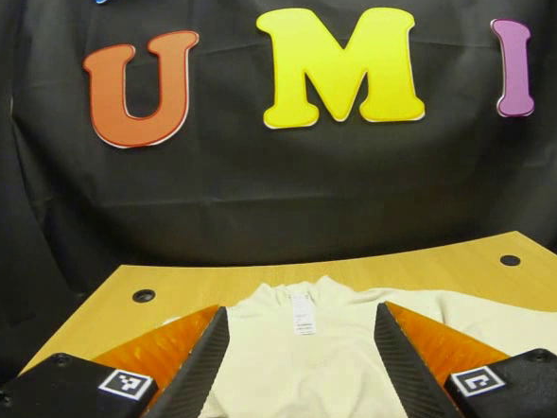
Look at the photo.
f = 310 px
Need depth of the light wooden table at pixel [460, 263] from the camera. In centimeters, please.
about 60.4 centimeters
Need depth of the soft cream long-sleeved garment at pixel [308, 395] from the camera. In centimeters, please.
about 31.9 centimeters
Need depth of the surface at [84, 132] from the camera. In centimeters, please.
about 64.5 centimeters
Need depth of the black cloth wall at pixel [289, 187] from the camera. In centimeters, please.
about 67.8 centimeters
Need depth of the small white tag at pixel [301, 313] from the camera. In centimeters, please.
about 51.3 centimeters
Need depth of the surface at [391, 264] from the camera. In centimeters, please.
about 65.7 centimeters
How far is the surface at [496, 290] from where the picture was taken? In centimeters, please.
about 47.5 centimeters
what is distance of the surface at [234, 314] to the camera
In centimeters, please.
about 52.6 centimeters
